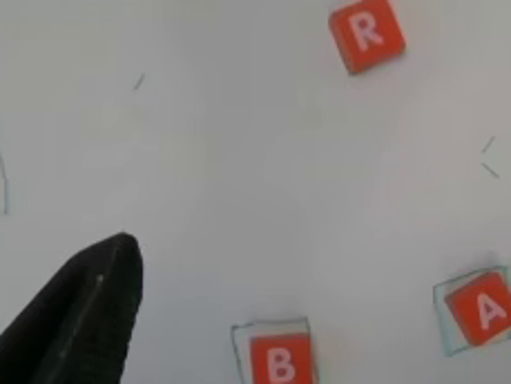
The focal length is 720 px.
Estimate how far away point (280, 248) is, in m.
0.377
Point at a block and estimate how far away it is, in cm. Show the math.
Pixel: (367, 30)
Edges: (337, 46), (396, 21)
Apparent size = sqrt((396 - 337)^2 + (46 - 21)^2) = 64 px
Real size: about 3.3 cm
Depth = focal length * real size / apparent size = 720 * 3.3 / 64 = 37.1 cm
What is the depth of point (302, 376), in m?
0.370
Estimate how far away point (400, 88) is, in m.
0.383
